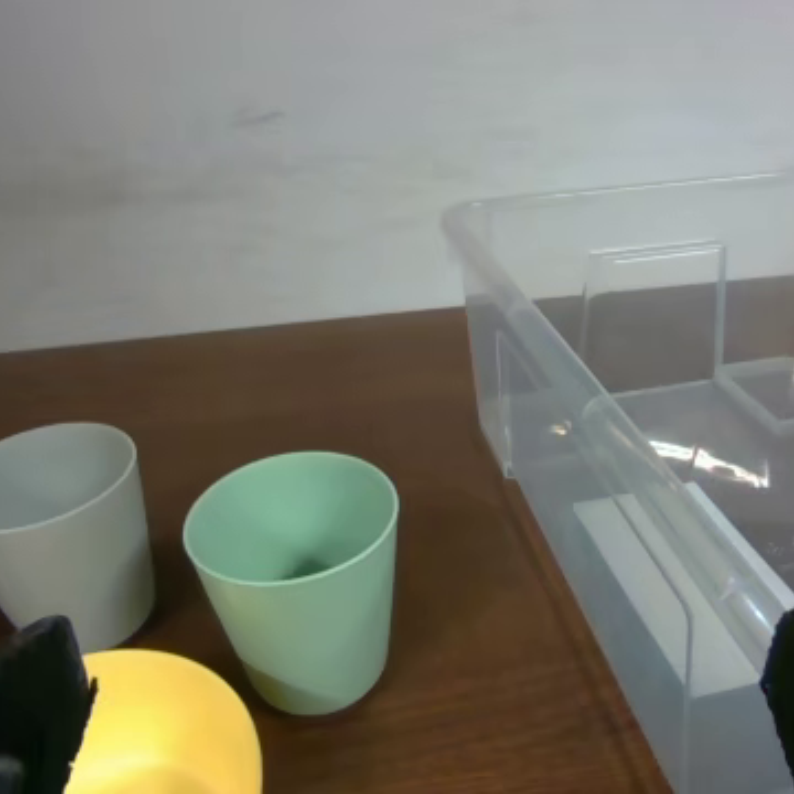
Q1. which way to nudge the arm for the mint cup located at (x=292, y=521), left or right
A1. Left

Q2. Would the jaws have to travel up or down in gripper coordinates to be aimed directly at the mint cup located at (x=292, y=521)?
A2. Down

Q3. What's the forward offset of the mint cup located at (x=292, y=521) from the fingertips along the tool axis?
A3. Roughly 182 millimetres

